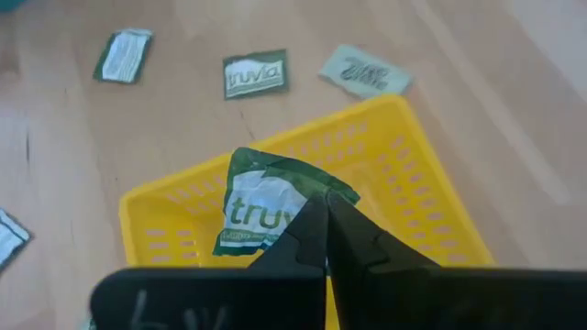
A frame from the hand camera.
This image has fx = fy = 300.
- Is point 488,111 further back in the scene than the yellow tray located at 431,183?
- Yes.
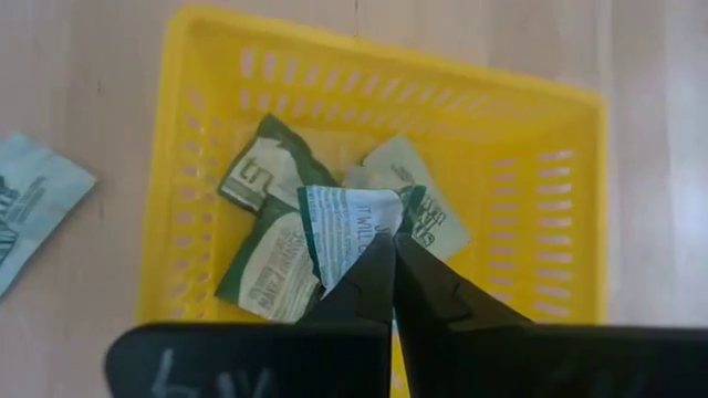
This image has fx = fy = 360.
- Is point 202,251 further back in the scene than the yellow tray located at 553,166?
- No.
